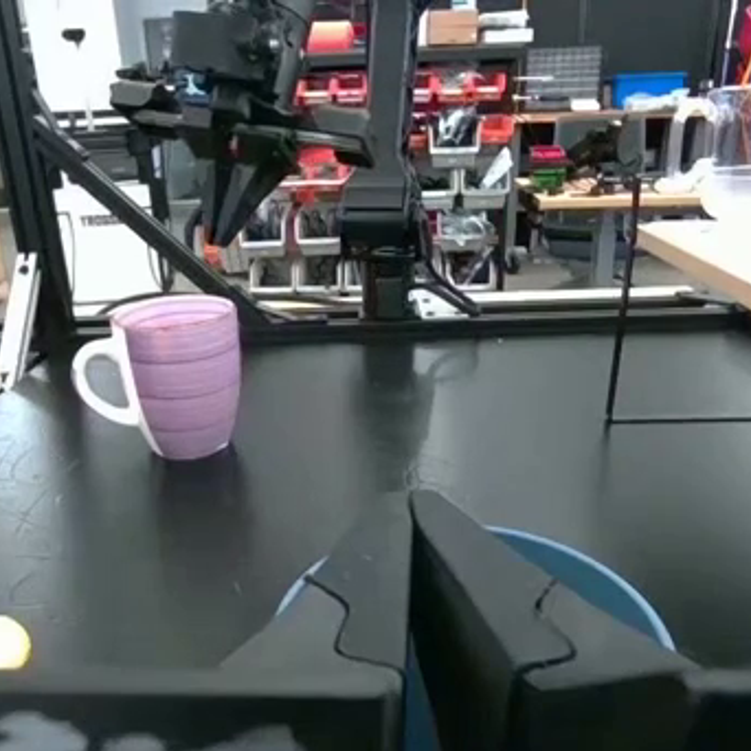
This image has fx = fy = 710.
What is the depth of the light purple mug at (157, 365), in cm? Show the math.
Actual size ≈ 11.2 cm
Endpoints: (157, 299), (157, 453)
Size in the image = 453 − 299 = 154 px
Depth = focal length × actual size ÷ size in the image = 710 × 11.2 ÷ 154 = 51.6 cm
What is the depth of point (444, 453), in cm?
50.8
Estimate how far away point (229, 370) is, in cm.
50.7
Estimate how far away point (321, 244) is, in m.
2.398
